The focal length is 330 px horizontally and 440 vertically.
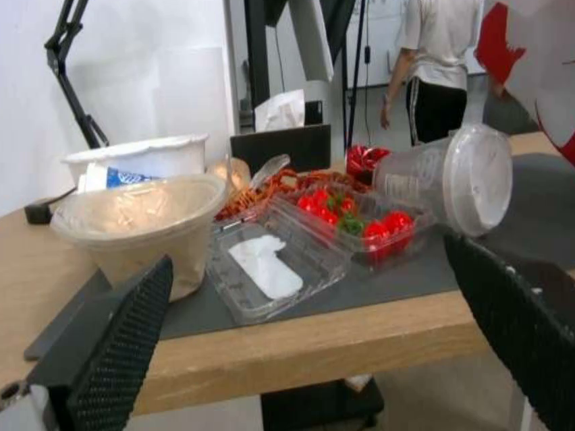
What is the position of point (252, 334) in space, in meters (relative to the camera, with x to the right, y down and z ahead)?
(-0.025, 0.065, 0.237)

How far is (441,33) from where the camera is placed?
2.044m

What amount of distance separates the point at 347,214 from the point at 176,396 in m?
0.228

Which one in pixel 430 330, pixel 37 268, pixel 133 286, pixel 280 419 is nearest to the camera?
pixel 133 286

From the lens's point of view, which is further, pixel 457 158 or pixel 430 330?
pixel 457 158

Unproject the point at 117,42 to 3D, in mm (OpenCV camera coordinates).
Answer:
(-393, -299, 757)

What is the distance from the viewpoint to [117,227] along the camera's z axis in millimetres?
350

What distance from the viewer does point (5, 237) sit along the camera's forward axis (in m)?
0.542

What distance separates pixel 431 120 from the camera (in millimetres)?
2201

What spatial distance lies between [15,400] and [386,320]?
217 millimetres

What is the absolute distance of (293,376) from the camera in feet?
0.716

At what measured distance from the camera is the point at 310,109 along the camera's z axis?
2.761m

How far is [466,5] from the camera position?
2.029 meters

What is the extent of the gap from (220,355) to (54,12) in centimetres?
81.0

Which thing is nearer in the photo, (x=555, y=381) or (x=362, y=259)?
(x=555, y=381)

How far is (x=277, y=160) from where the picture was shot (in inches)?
22.51

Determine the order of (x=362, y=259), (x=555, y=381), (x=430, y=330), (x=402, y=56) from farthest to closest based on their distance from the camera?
(x=402, y=56), (x=362, y=259), (x=430, y=330), (x=555, y=381)

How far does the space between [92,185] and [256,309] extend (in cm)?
27.6

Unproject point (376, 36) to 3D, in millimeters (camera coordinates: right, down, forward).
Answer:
(685, -1025, 2563)

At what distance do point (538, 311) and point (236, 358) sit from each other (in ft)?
0.573

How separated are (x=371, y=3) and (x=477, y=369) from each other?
6.677 feet

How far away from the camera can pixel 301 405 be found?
45.41 inches

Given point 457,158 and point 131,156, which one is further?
point 131,156
